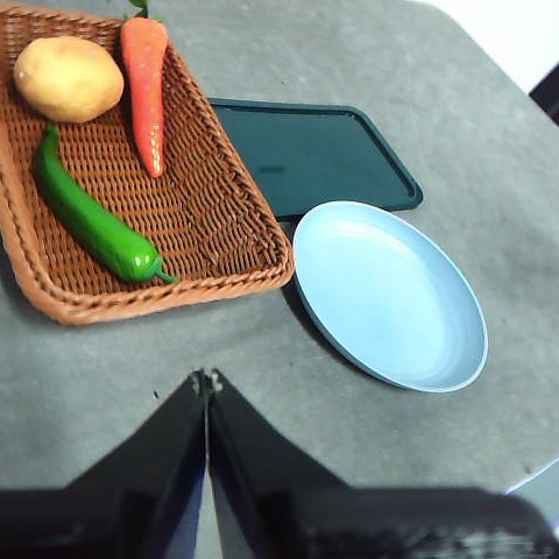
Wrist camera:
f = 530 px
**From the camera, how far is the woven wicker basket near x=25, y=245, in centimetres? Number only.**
30.4

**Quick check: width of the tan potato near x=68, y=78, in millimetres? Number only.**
86

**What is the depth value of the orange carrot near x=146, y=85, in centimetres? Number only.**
44.5

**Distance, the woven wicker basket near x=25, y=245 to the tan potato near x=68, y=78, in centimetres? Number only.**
16.3

